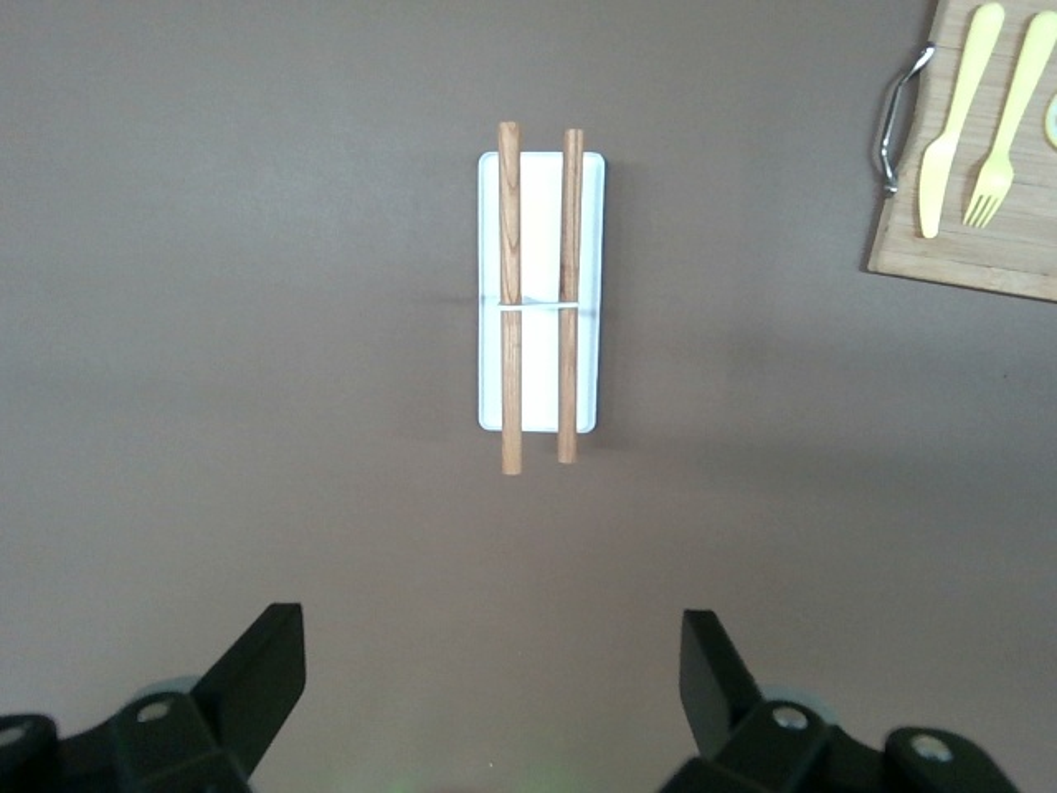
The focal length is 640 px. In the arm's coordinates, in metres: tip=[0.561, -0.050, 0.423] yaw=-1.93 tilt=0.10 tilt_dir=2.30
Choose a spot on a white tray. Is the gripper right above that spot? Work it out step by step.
White tray: pixel (540, 166)
Spot straight below the gripper: (542, 396)
Offset right in the picture ≈ 0.001 m
Offset up in the picture ≈ 0.190 m
Picture right, in the arm's axes = (cos(yaw), sin(yaw)) = (cos(-1.93), sin(-1.93)) = (-0.352, -0.936)
Picture up, in the arm's axes = (-sin(yaw), cos(yaw)) = (0.936, -0.352)
Move = offset right * picture right + offset up * picture up = 0.001 * (-0.352, -0.936) + 0.190 * (0.936, -0.352) = (0.177, -0.068) m
New position = tip + move = (0.561, -0.050) + (0.177, -0.068) = (0.738, -0.118) m
Distance to move = sqrt(0.177^2 + (-0.068)^2) = 0.190 m
Lined up (within 0.02 m)? 0.190 >= 0.02, so no
